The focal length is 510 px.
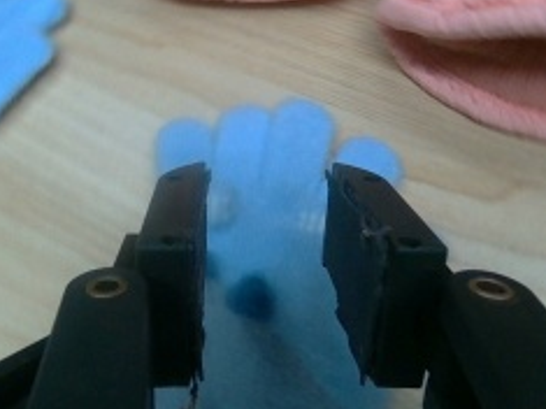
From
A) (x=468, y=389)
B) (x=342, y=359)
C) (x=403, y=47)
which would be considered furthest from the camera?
(x=403, y=47)

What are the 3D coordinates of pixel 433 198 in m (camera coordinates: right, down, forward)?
(0.049, -0.002, 0.162)

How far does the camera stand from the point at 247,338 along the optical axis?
130 millimetres

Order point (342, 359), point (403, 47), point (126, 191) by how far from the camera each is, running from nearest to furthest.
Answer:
point (342, 359), point (126, 191), point (403, 47)

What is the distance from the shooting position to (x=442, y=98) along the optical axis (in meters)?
0.178

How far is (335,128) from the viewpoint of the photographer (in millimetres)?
172

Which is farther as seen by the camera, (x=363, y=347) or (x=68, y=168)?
(x=68, y=168)

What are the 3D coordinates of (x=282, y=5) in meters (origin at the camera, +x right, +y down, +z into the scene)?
(0.003, -0.079, 0.198)

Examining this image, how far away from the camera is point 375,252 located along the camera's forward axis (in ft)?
0.250

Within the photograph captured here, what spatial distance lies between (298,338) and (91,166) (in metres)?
0.086

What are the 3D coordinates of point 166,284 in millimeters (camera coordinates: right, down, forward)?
(-15, 12, 72)

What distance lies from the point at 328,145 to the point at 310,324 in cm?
6.3

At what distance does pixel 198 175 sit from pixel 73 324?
4.3cm

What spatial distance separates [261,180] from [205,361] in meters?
0.054

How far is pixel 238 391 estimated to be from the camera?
0.132 meters

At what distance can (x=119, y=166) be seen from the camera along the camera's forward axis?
0.161 meters

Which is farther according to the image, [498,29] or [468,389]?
[498,29]

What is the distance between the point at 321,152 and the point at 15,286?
10.1cm

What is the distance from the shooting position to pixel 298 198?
0.147m

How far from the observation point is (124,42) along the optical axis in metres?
0.186

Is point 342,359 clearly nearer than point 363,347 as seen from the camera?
No

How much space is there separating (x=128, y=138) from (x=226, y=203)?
0.144ft

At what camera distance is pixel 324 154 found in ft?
0.536
